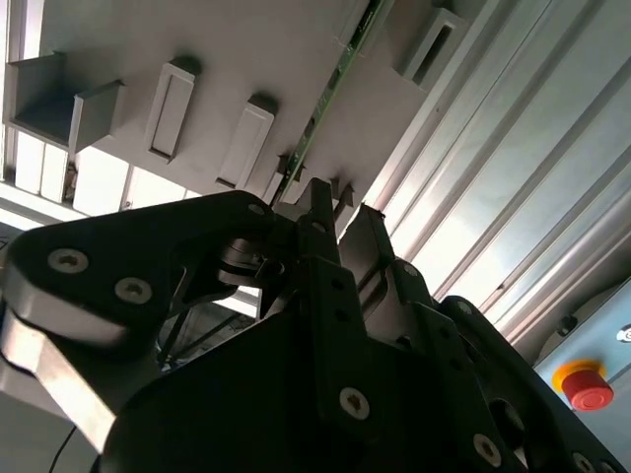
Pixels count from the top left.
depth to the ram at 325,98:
21.9 centimeters
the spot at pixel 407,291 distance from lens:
11.3 centimeters
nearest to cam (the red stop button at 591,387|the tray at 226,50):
The tray
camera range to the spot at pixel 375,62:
21.2 centimeters
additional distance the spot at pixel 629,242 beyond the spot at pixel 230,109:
4.2 centimeters
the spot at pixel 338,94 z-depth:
22.2 centimeters
